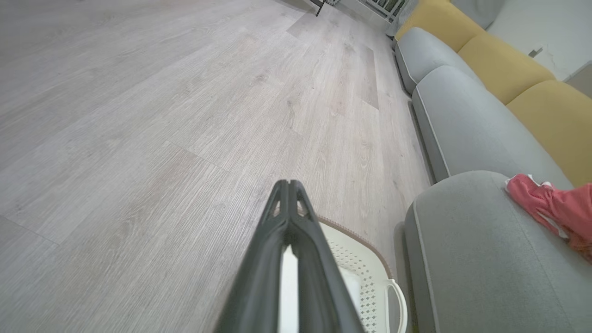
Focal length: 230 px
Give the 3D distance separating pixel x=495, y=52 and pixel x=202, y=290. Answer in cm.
274.6

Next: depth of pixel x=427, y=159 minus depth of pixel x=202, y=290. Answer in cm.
79.6

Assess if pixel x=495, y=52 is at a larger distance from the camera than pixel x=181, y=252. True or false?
True.

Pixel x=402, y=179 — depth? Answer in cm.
99.4

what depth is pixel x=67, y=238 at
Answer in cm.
38.9

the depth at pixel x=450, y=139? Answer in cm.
107.4

